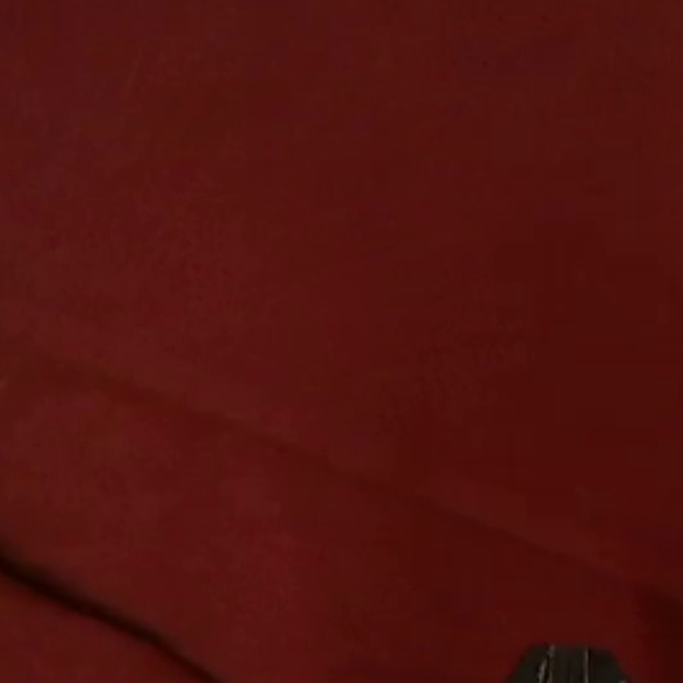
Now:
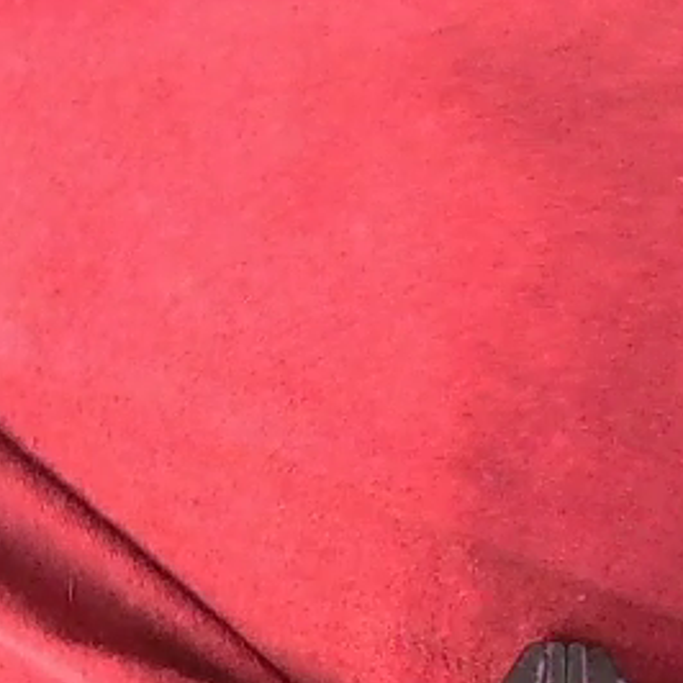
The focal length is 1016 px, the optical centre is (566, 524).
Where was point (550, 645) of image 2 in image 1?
moved
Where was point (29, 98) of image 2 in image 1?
out of view
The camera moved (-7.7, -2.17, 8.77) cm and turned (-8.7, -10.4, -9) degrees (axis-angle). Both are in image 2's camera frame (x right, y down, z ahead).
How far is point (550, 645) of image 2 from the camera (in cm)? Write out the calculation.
Same point in image 1: it moved, so can't triangulate
Depth by eye ≈ 14.1 cm
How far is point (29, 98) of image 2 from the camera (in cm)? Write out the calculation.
Same point in image 1: out of view, so can't triangulate
Depth by eye ≈ 13.8 cm
